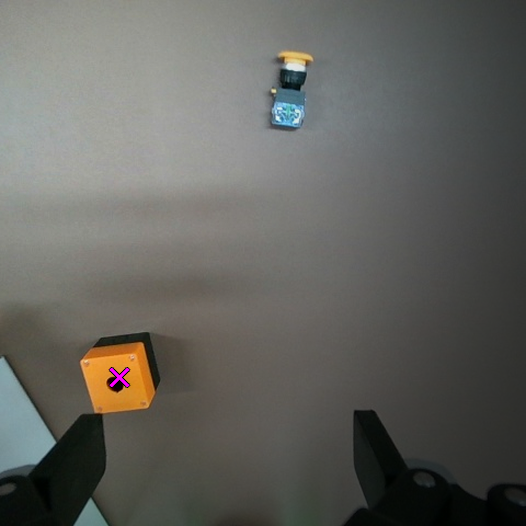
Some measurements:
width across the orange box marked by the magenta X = 9 cm.
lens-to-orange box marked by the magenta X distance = 52 cm.
